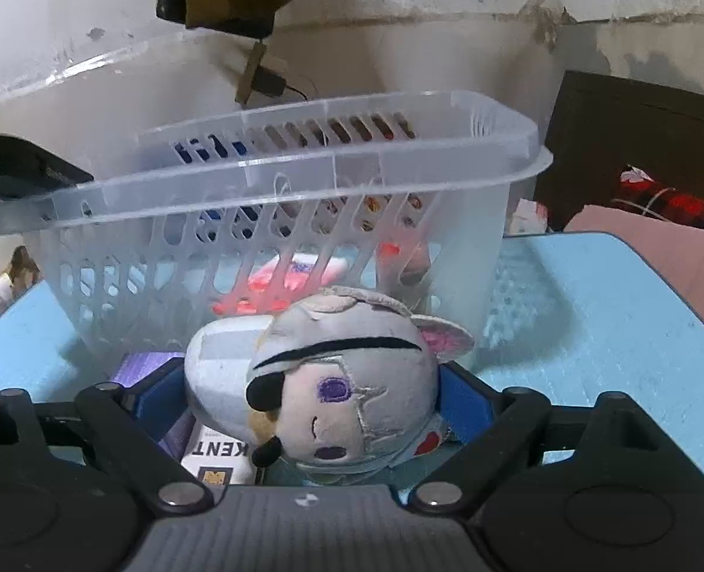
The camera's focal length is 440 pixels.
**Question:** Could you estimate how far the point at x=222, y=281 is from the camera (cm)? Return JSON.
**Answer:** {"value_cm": 19.8}

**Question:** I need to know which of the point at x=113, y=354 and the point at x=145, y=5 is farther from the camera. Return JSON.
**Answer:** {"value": "point at x=145, y=5"}

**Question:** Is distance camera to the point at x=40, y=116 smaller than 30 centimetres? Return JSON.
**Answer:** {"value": false}

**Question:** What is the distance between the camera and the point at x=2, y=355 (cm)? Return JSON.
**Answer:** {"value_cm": 27.3}

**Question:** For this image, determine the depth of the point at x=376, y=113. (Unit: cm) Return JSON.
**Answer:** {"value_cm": 30.6}

